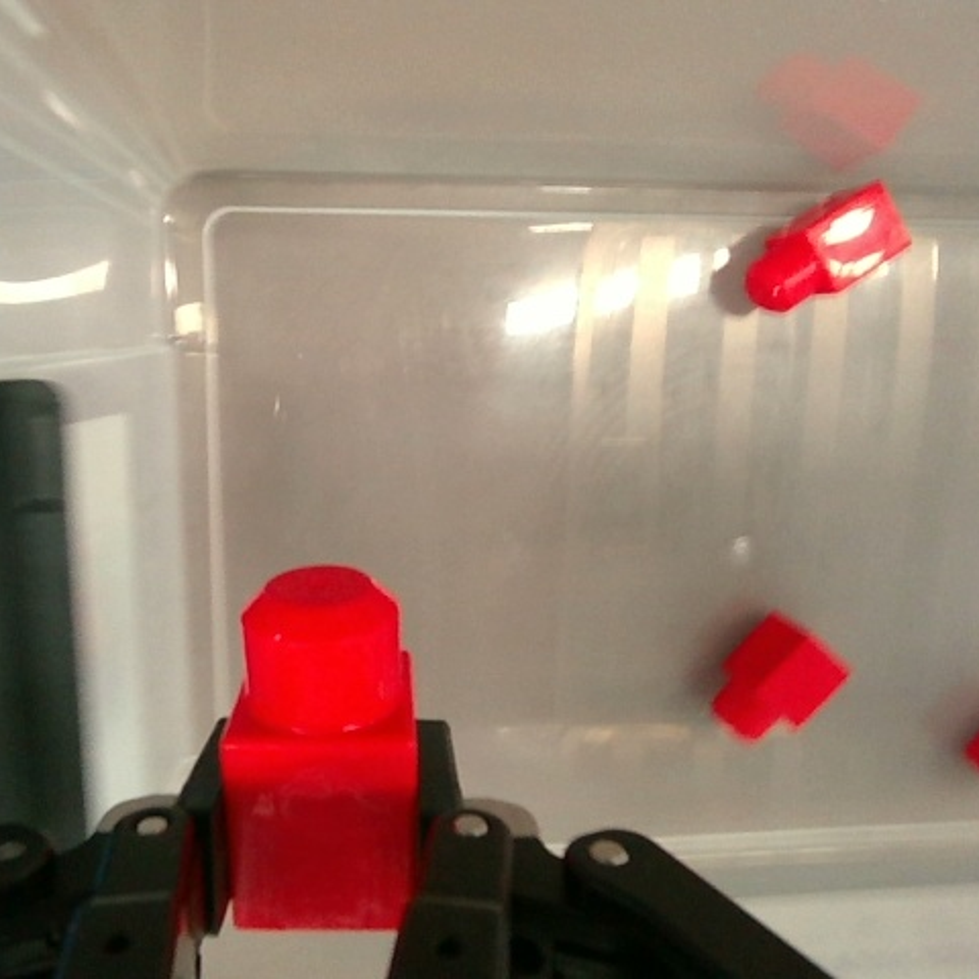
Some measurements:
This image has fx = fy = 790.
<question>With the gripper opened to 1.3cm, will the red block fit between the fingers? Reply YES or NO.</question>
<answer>NO</answer>
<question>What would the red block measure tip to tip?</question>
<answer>6.1cm</answer>
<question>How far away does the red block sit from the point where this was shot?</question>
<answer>12.4cm</answer>
